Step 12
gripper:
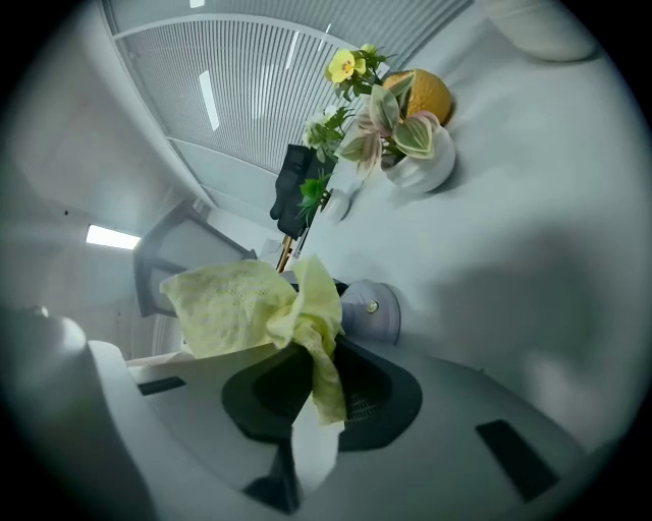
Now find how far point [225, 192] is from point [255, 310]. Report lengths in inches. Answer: 105.3
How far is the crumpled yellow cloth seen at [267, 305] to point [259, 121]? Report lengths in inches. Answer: 45.5
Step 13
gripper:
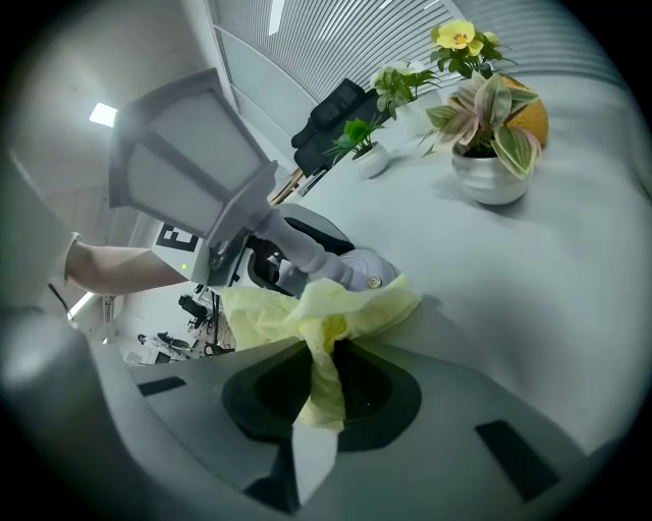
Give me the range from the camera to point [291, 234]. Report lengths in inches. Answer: 3.6
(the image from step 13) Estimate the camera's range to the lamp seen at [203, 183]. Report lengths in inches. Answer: 1.7
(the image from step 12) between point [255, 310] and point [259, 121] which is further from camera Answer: point [259, 121]
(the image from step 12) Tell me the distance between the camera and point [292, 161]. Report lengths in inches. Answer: 33.7
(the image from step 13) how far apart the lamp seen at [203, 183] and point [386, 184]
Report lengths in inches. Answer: 8.7
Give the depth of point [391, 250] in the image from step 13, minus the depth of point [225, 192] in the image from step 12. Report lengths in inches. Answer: -75.0
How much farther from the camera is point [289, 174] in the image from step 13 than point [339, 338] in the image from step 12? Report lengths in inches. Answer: 58.7
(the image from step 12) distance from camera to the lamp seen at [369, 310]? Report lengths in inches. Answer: 4.2
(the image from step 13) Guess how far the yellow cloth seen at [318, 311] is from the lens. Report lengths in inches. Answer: 3.7
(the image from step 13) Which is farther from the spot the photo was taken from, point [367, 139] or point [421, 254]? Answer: point [367, 139]
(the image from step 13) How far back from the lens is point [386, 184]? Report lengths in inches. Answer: 7.9
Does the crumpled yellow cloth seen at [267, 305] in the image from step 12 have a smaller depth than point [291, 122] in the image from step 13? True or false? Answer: True
